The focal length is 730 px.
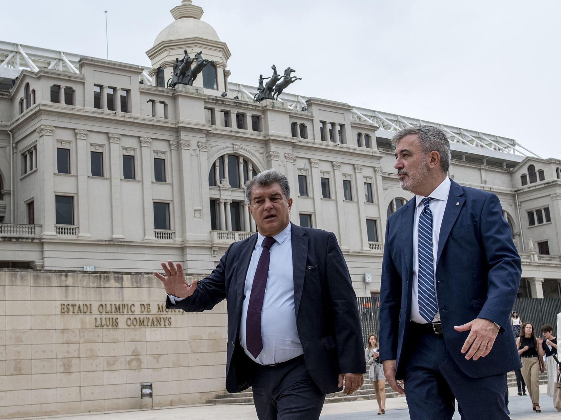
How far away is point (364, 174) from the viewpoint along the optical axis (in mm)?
53315

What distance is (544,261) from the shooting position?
61007 millimetres

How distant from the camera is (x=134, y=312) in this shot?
21068 mm

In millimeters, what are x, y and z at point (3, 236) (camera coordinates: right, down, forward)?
(-14206, 1366, 37171)

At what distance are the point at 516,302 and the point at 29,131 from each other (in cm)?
2747

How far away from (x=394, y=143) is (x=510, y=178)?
215 feet

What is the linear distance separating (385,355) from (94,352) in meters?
16.6

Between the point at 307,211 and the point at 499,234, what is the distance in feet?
146

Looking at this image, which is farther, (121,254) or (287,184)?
(121,254)

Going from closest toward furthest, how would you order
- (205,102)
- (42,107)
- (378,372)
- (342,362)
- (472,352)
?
(472,352) < (342,362) < (378,372) < (42,107) < (205,102)

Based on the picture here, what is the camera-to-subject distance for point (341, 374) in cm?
514

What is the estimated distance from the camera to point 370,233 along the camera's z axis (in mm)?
53069

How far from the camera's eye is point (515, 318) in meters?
26.1

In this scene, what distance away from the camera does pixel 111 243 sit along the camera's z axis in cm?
4028

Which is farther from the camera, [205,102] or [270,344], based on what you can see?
[205,102]

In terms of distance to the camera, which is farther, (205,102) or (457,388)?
(205,102)

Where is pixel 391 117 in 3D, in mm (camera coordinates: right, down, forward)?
(11168, -9374, 73491)

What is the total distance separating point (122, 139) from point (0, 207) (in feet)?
26.5

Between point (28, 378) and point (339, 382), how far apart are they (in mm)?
16089

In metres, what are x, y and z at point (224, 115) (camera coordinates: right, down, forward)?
(-3.63, -6.15, 47.28)

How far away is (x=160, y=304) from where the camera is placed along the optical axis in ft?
71.0

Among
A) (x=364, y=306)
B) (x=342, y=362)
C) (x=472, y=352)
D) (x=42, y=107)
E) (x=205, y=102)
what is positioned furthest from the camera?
(x=205, y=102)

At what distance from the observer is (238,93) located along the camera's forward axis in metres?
63.8
